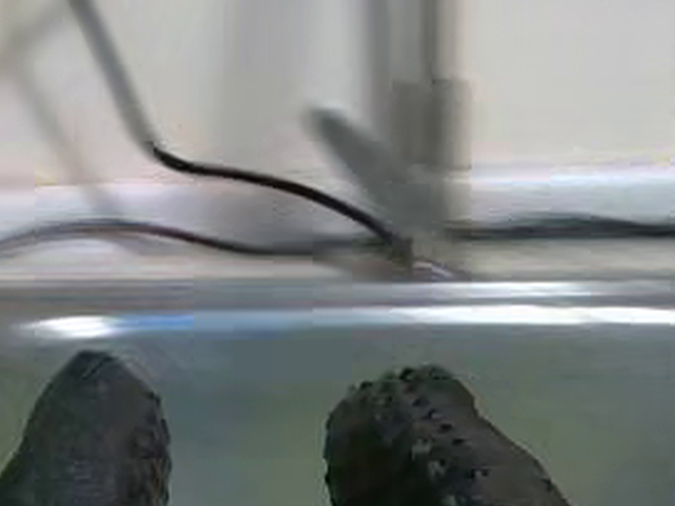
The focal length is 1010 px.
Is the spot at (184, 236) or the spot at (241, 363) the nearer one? The spot at (241, 363) sits closer.
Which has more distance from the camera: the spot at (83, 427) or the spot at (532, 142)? Farther: the spot at (532, 142)
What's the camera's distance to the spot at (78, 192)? Somewhere near 54.0cm.
